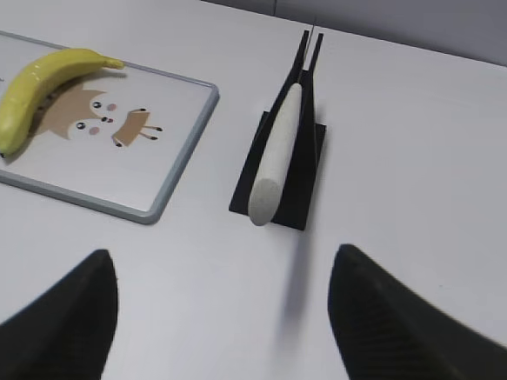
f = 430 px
Question: How far does the arm still need to advance before the fingertips are even with the handle @ (268, 186) (cm)? No need to be exact.
Answer: 14cm

Question: Sideways adjustment for the handle @ (268, 186) (cm)? No need to be exact.
Answer: right: 3cm

